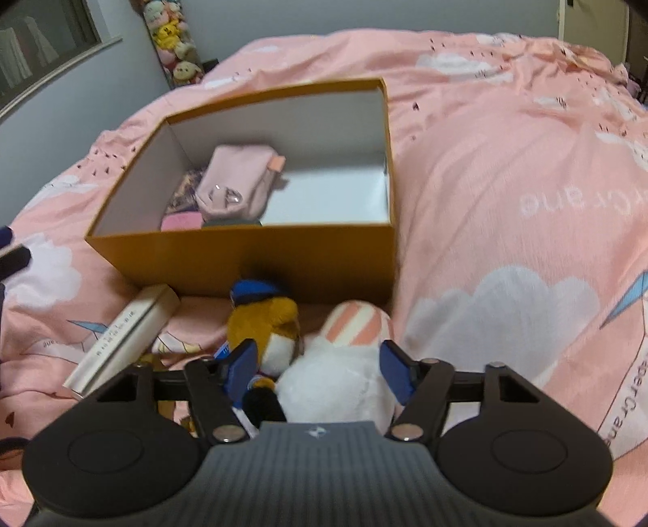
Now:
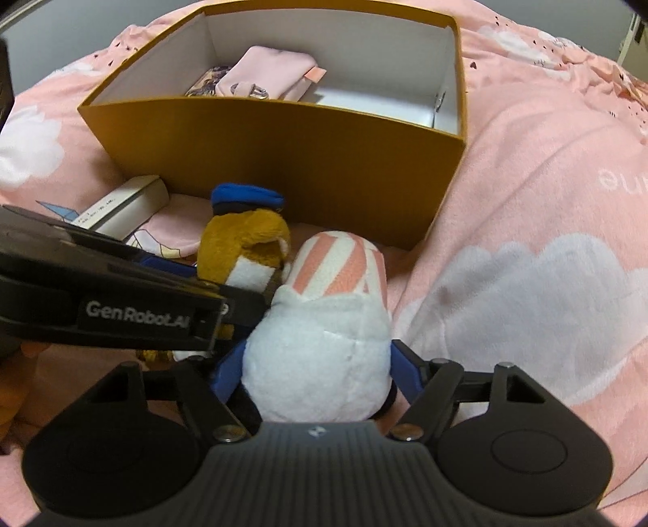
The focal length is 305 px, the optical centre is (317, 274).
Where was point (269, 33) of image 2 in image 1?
[228, 132]
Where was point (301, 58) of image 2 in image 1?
[261, 150]
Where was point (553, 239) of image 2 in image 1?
[484, 277]
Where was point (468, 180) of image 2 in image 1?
[415, 239]
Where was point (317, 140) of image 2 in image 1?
[284, 246]
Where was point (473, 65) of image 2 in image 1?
[415, 106]
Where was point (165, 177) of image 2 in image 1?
[172, 284]
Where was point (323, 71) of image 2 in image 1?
[283, 159]
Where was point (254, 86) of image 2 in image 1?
[227, 189]
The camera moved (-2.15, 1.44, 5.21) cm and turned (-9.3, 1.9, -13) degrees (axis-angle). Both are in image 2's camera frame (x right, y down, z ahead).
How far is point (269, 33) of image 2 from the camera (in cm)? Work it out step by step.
In image 1: (228, 132)
Lens distortion: too large to triangulate
Depth by eye ≈ 27.6 cm
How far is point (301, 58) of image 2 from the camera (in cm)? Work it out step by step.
In image 1: (261, 150)
Lens distortion: too large to triangulate
Depth by eye ≈ 28.3 cm
